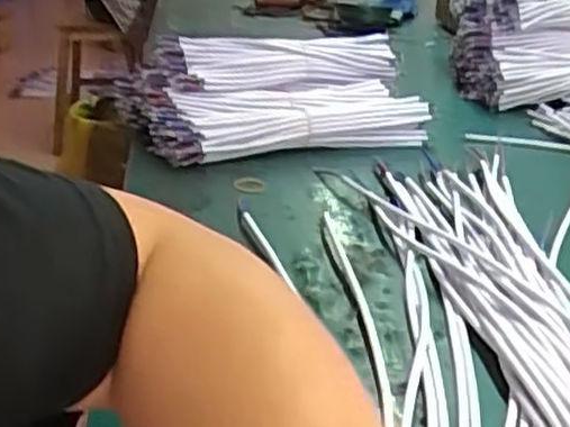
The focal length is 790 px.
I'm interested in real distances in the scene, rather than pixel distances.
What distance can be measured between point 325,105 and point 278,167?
0.458 feet

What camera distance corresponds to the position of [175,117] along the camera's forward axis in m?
0.900

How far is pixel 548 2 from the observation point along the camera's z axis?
116.0 centimetres

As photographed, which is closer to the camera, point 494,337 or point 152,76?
point 494,337

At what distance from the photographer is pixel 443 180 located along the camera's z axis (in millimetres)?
822

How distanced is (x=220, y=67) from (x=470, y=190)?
39.1 centimetres

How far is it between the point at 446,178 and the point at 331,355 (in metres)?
0.557

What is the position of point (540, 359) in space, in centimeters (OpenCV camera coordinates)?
(16.3, 9.3, 50.1)

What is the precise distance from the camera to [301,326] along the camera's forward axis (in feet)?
0.969

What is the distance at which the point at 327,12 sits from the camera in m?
1.833

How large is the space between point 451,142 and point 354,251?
1.071 feet

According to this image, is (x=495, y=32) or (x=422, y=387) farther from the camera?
(x=495, y=32)

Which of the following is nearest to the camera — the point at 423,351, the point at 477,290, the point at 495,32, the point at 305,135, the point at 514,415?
the point at 514,415

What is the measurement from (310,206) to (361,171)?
103mm

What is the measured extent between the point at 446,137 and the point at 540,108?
0.638ft

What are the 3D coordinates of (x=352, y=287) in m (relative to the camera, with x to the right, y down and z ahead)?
(0.053, 0.058, 0.623)

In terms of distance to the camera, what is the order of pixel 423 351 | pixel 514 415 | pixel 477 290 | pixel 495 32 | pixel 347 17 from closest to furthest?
pixel 514 415
pixel 423 351
pixel 477 290
pixel 495 32
pixel 347 17

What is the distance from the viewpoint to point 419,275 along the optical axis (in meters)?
0.646

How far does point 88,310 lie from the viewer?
0.971ft

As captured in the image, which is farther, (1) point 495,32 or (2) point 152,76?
(1) point 495,32

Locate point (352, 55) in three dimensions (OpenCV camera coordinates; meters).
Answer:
(0.090, -0.212, 1.062)

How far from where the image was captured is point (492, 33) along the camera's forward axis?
1.184 meters

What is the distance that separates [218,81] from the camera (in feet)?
3.278
